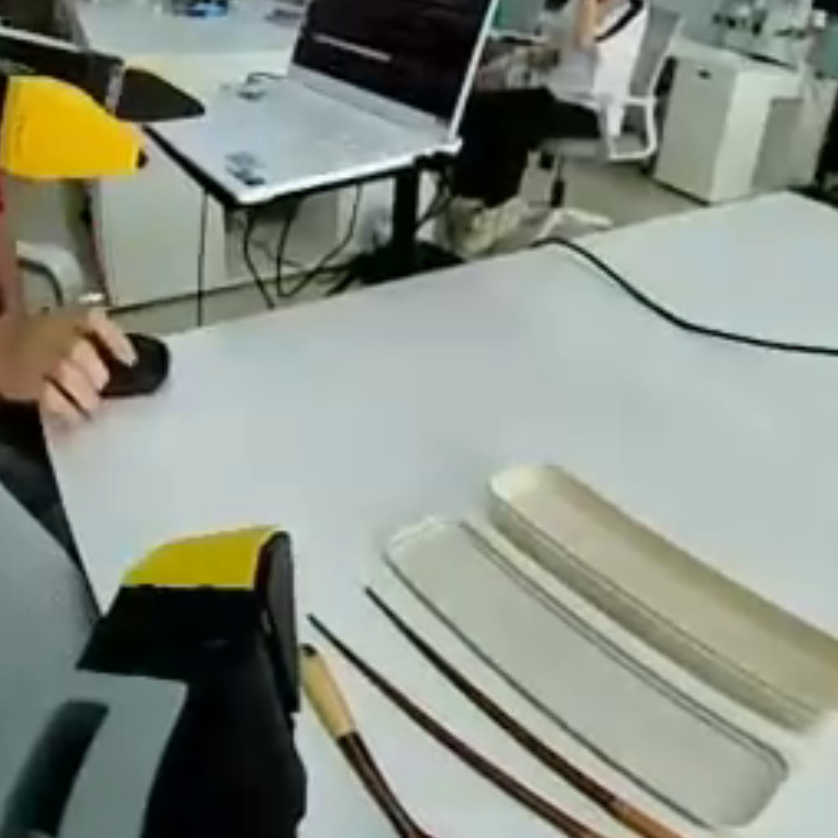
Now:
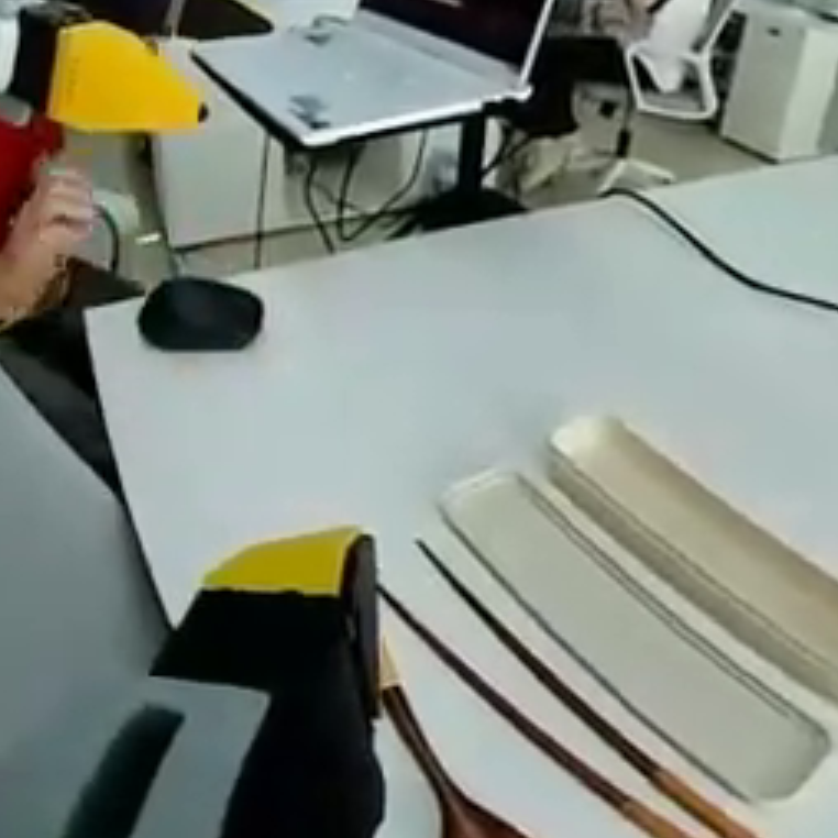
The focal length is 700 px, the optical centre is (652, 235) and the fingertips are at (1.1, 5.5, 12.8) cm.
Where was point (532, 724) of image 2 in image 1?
[488, 763]
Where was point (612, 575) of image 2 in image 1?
[559, 616]
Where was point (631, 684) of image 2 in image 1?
[584, 720]
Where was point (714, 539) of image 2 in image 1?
[658, 576]
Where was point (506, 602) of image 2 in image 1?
[455, 645]
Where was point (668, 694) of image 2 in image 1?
[621, 728]
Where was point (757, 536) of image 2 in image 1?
[701, 571]
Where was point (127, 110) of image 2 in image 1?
[70, 158]
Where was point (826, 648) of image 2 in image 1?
[776, 676]
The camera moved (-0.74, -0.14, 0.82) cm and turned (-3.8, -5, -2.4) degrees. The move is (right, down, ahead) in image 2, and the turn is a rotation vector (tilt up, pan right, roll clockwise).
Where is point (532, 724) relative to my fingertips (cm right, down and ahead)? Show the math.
In image 1: (488, 763)
Lens distortion: too large to triangulate
Estimated depth ≈ 24.7 cm
Right of the camera ≈ -5.3 cm
Down from the camera ≈ 21.4 cm
Offset = (right, down, depth) - fingertips = (-5.3, 21.4, 24.7) - (1.1, 5.5, 12.8) = (-6.4, 15.9, 11.9) cm
Between the fingers? no
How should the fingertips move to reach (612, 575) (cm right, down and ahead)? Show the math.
In image 1: (559, 616)
Lens distortion: too large to triangulate
Estimated depth ≈ 33.6 cm
Right of the camera ≈ -2.2 cm
Down from the camera ≈ 17.9 cm
Offset = (right, down, depth) - fingertips = (-2.2, 17.9, 33.6) - (1.1, 5.5, 12.8) = (-3.3, 12.4, 20.8) cm
Between the fingers? no
